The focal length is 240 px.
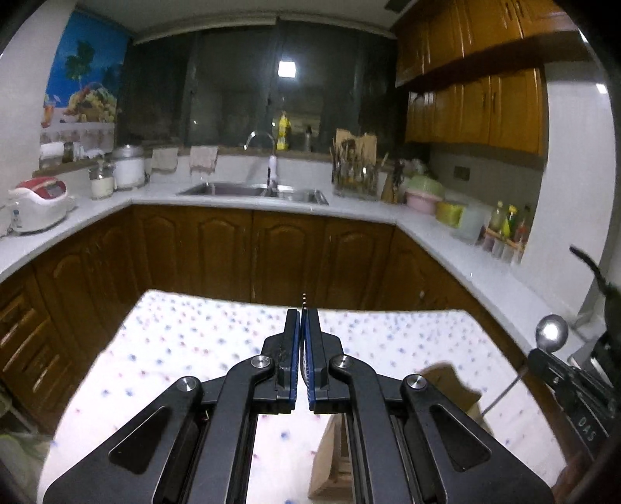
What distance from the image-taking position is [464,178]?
1.24m

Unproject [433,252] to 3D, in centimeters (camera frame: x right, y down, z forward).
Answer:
(49.6, -1.0, 78.3)

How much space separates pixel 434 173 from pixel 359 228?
1.02 m

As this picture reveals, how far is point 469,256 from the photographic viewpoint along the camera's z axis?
0.76m

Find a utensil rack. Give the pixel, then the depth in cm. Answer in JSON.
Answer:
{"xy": [355, 171], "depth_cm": 137.7}

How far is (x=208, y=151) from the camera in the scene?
1467 mm

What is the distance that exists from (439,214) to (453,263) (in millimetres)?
723

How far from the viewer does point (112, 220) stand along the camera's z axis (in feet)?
3.05

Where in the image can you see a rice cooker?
[37,204]

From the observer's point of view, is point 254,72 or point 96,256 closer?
point 96,256

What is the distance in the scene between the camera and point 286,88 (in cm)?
148.4

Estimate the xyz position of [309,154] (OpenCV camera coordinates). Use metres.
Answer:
(0.069, -0.679, 1.515)

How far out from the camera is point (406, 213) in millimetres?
1312

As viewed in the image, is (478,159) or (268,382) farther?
(478,159)

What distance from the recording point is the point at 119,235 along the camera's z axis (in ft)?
3.28

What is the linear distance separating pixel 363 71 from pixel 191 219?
165.9 cm

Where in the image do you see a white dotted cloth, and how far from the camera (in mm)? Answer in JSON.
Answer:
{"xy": [186, 349], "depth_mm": 344}

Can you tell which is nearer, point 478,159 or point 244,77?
point 478,159

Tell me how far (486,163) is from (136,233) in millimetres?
2085

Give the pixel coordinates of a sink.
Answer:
[252, 192]

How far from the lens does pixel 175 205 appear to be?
109.0cm
